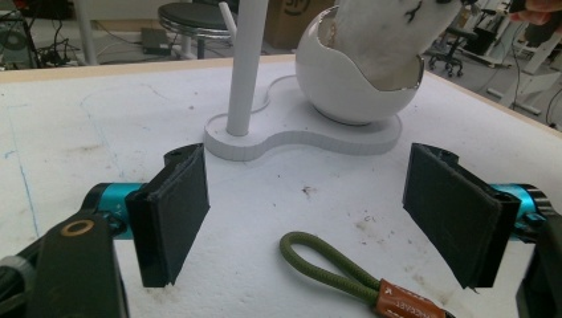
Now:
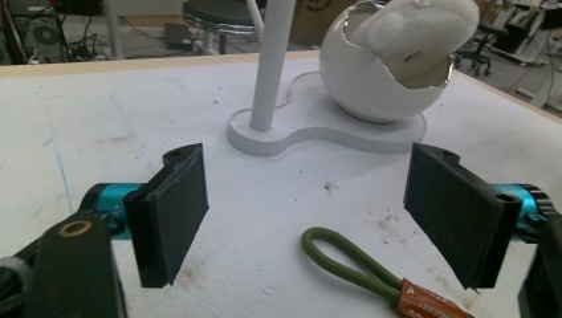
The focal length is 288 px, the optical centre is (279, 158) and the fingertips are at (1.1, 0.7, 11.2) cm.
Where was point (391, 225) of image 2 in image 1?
[369, 226]
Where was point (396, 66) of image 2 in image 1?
[369, 69]
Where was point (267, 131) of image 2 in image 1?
[244, 136]
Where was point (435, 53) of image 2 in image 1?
[404, 56]
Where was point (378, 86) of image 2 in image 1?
[353, 89]
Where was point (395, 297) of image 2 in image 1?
[374, 298]
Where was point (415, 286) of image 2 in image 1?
[393, 286]
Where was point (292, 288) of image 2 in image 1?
[271, 294]
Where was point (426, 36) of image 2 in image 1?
[395, 39]
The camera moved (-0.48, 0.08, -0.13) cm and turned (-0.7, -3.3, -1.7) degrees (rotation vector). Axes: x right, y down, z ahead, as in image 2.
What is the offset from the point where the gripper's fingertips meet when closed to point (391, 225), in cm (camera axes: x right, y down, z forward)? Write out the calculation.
Match in image 1: (369, 226)
Lens distortion: small
Without the rotation = (369, 226) rotated by (0.7, 3.3, 1.7) degrees = (385, 227)
Shift in x = 385 - 391 = -6 px, too small to triangulate
Estimated depth ~ 21.7 cm
Right of the camera = (x - centre x) * depth / focal length = (391 - 279) * 21.7 / 288 = 8.4 cm
Down from the camera = (y - centre y) * depth / focal length = (225 - 158) * 21.7 / 288 = 5.0 cm
From the fingertips = (right, down, depth) - fingertips = (8.4, 5.0, 21.7) - (1.1, 0.7, 11.2) = (7.3, 4.3, 10.5) cm
Would closing now pinch that exact spot? no
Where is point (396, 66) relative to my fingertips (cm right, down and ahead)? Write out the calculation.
Match in image 1: (369, 69)
Lens distortion: small
Without the rotation = (369, 69) rotated by (0.7, 3.3, 1.7) degrees = (391, 66)
Shift in x = 391 - 396 = -5 px, too small to triangulate
Estimated depth ~ 28.4 cm
Right of the camera = (x - centre x) * depth / focal length = (396 - 279) * 28.4 / 288 = 11.5 cm
Down from the camera = (y - centre y) * depth / focal length = (66 - 158) * 28.4 / 288 = -9.1 cm
From the fingertips = (right, down, depth) - fingertips = (11.5, -9.1, 28.4) - (1.1, 0.7, 11.2) = (10.4, -9.8, 17.2) cm
Would closing now pinch that exact spot? no
